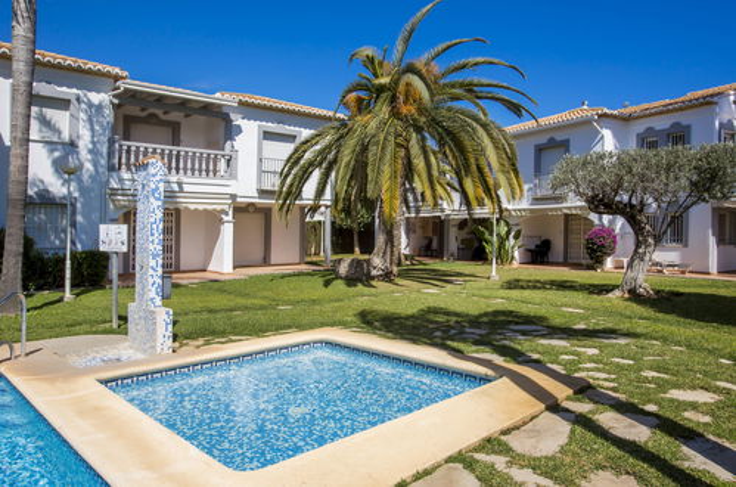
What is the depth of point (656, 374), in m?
6.803
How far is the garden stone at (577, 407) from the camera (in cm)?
555.9
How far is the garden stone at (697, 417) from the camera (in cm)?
518.8
